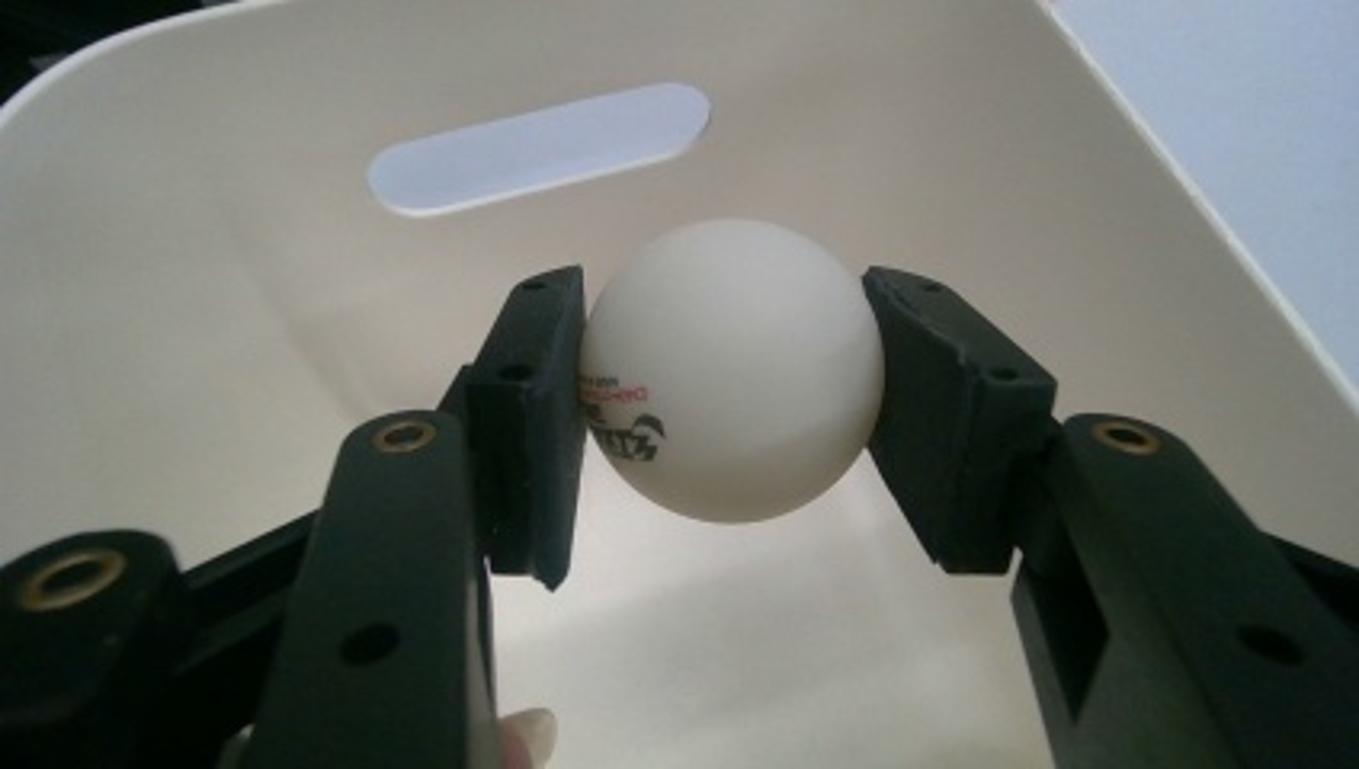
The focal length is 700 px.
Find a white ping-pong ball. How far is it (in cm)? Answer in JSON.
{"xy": [732, 344], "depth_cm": 9.6}
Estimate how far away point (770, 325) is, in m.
0.096
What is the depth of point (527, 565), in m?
0.088
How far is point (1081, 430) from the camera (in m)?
0.077
